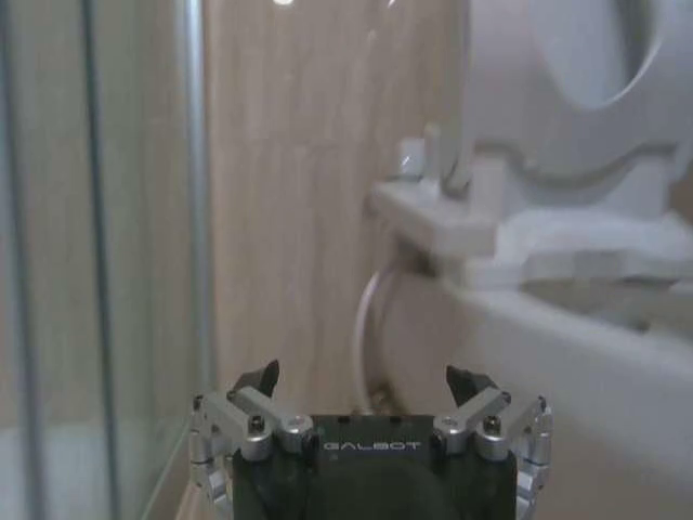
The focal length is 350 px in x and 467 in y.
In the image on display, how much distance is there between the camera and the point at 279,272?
75.9 centimetres

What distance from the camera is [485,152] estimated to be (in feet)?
1.530

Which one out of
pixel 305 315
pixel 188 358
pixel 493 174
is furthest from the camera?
pixel 305 315

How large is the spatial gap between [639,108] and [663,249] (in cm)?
15.1

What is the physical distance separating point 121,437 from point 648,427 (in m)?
0.504

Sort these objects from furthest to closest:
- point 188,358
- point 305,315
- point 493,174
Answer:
point 305,315 → point 188,358 → point 493,174

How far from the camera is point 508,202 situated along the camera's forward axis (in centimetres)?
49.2

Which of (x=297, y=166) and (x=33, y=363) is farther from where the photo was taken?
(x=297, y=166)

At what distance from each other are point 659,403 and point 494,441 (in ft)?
0.688

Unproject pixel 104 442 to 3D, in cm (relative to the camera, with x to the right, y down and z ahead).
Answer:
(-25.4, 13.9, 36.9)

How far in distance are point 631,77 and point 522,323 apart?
397 mm

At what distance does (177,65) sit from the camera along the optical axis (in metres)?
0.630

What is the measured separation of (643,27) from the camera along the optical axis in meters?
0.506

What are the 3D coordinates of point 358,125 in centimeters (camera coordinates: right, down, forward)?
(2.5, -23.2, 77.6)

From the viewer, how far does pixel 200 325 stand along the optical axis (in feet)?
2.204

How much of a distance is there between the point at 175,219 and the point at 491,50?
1.723 ft

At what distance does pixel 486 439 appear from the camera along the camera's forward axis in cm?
11.6

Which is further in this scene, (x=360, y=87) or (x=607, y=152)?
(x=360, y=87)

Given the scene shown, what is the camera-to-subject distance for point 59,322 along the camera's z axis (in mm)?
300

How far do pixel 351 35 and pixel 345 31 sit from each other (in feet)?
0.041

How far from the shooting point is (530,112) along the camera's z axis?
1.511ft

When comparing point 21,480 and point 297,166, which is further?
point 297,166

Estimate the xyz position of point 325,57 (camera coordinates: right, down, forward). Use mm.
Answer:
(-46, -326, 736)
